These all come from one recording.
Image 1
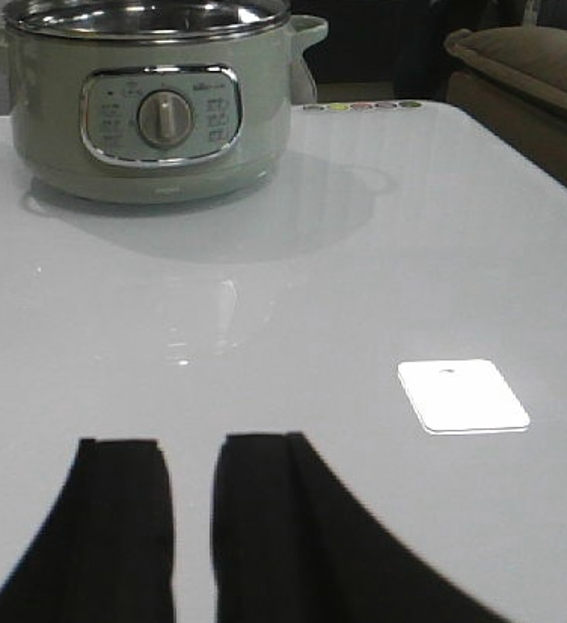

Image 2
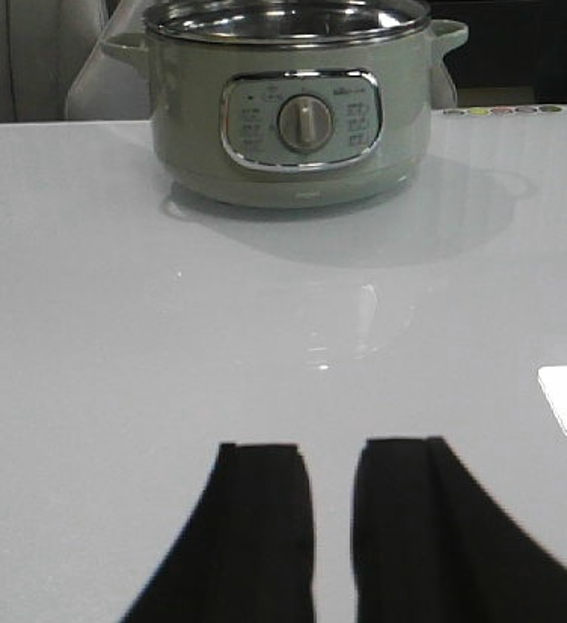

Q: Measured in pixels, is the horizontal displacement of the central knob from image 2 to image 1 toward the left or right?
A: Left.
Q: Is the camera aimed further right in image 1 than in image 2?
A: Yes.
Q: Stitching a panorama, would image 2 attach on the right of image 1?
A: No.
